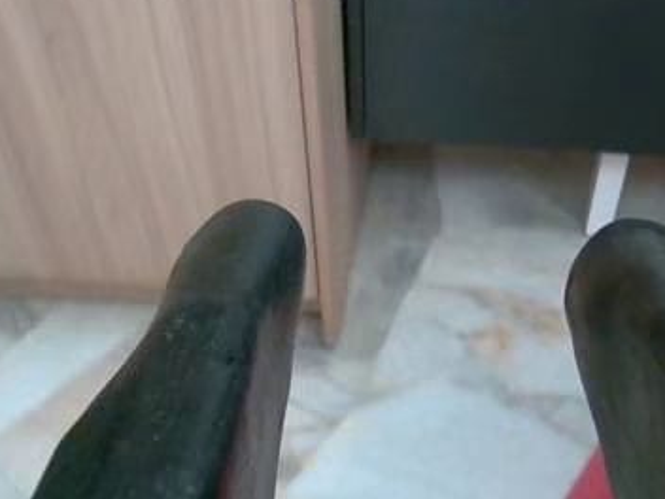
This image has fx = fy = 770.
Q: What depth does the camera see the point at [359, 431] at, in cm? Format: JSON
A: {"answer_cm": 92.7}
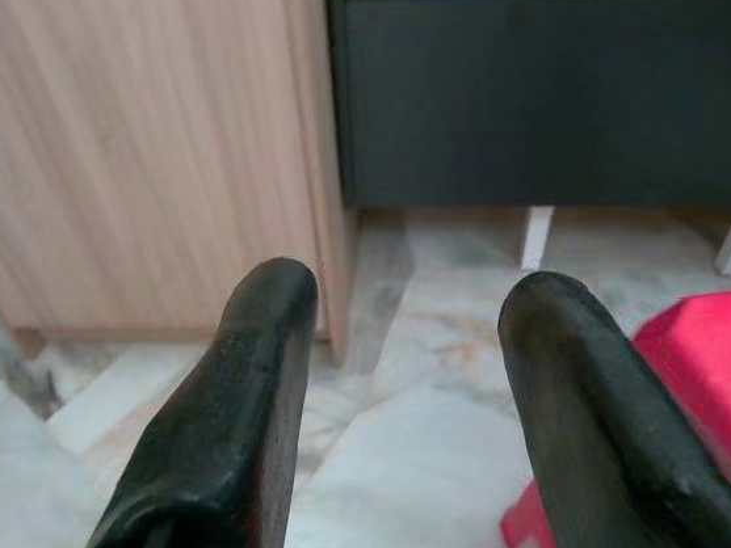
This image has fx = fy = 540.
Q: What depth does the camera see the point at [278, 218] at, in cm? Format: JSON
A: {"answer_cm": 72.1}
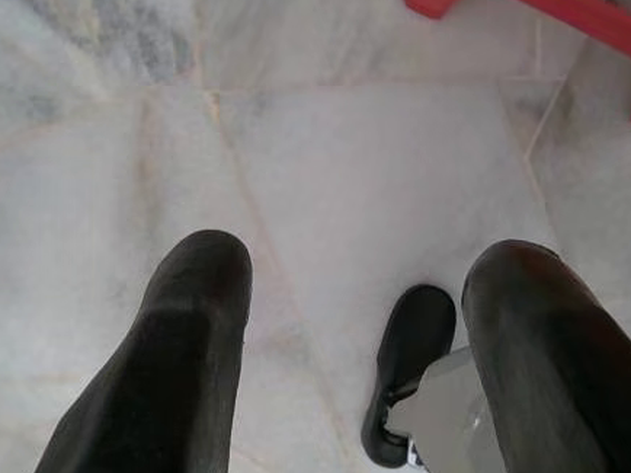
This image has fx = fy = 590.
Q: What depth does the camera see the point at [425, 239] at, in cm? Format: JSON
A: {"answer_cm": 64.1}
